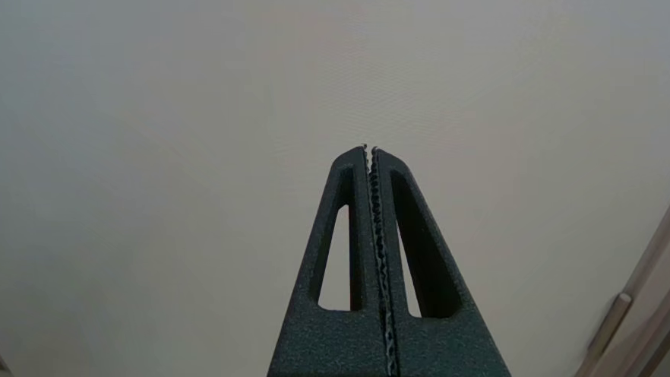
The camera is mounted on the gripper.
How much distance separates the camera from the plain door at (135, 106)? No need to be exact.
I'd say 0.41m.
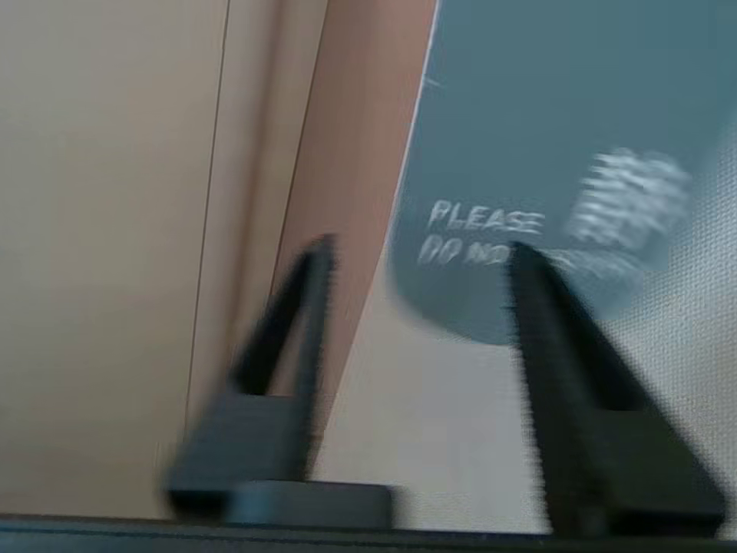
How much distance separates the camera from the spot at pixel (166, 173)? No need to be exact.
I'd say 0.54m.
